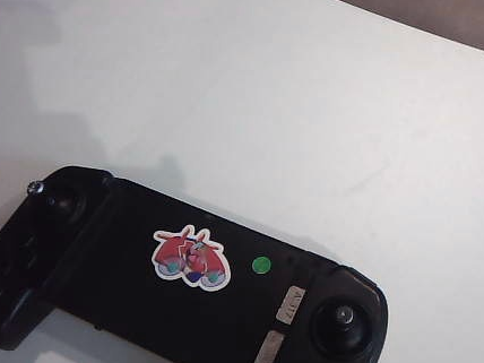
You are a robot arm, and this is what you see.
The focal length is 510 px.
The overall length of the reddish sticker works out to 4 centimeters.
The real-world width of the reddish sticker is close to 3 centimeters.
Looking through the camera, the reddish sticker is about 27 centimeters away.
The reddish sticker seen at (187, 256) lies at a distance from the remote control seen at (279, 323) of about 6 centimeters.
